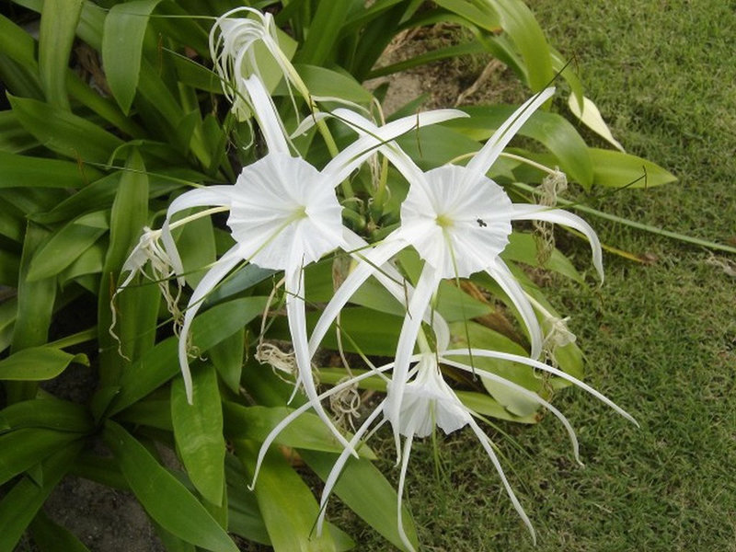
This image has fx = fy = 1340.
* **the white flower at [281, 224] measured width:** 0.196 meters
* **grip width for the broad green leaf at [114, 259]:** 0.048 meters
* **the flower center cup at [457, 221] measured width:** 0.062 meters
